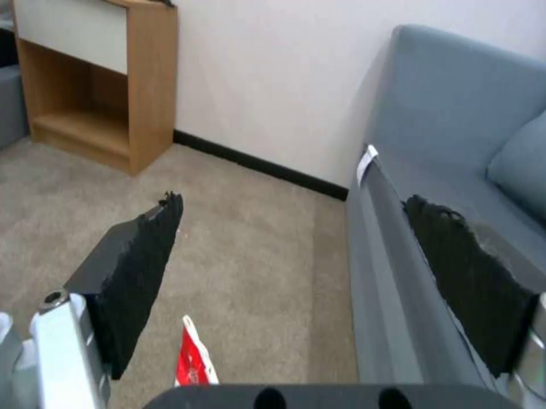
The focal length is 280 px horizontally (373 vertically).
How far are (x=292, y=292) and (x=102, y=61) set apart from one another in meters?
0.80

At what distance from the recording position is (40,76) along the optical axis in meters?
0.98

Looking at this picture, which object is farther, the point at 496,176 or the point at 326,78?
the point at 326,78

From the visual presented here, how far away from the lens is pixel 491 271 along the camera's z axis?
0.271ft

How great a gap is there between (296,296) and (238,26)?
31.90 inches

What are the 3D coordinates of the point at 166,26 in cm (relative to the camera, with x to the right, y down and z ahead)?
(-40.2, -50.0, 102.5)

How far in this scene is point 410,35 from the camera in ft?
2.94

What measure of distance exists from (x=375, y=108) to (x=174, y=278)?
0.81 meters

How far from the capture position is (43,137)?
1.00 m

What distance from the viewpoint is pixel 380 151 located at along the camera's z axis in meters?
0.82

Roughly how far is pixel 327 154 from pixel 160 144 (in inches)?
27.67

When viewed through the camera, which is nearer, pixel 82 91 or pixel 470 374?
pixel 470 374

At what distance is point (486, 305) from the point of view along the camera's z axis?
84 millimetres

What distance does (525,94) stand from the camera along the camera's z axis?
86.2cm

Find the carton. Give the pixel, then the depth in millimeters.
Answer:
(193, 358), 513 millimeters

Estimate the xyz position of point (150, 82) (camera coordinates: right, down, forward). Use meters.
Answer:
(-0.448, -0.334, 0.995)

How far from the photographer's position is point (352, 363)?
660 mm

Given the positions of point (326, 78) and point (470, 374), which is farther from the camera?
point (326, 78)
